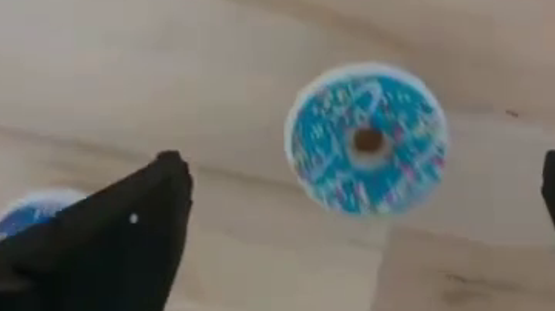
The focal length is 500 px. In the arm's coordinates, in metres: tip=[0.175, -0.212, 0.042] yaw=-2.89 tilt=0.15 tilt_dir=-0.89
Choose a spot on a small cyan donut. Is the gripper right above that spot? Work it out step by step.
Small cyan donut: pixel (366, 143)
Spot straight below the gripper: (368, 120)
Error right in the picture ≈ -0.001 m
Error up in the picture ≈ -0.007 m
Picture right, in the arm's axes = (cos(yaw), sin(yaw)) = (cos(-2.89), sin(-2.89)) = (-0.969, -0.249)
Picture up, in the arm's axes = (-sin(yaw), cos(yaw)) = (0.249, -0.969)
Move = error right × picture right + error up × picture up = -0.001 × (-0.969, -0.249) + (-0.007) × (0.249, -0.969) = (-0.001, 0.007) m
Goal = tip + move = (0.175, -0.212) + (-0.001, 0.007) = (0.174, -0.205) m
Distance to move = √((-0.001)² + 0.007²) = 0.007 m
Lined up (within 0.02 m)? 0.007 < 0.02, so yes
